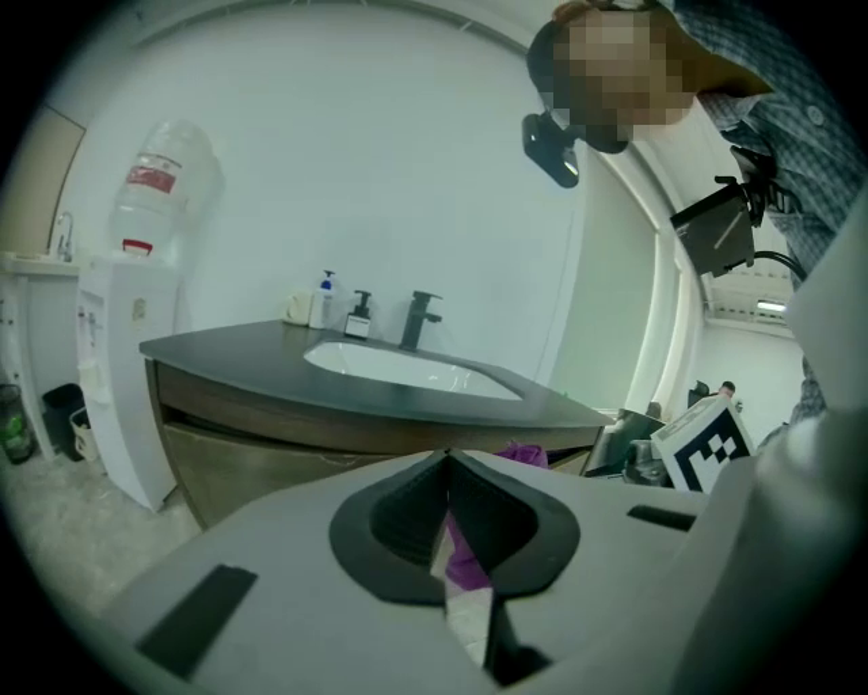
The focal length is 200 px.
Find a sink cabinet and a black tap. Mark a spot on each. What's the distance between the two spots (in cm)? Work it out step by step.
Sink cabinet: at (285, 441), depth ≈ 19.1 cm
Black tap: at (421, 319), depth ≈ 61.7 cm
Gap in the image plane ≈ 22.8 cm
Depth gap = 61.7 − 19.1 = 42.6 cm
Straight-line distance = √(gap in the image plane² + depth gap²) = √(22.8² + 42.6²) = 48.3 cm
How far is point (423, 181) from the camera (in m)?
0.60
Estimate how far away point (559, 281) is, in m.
0.85
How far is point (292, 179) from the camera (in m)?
0.48
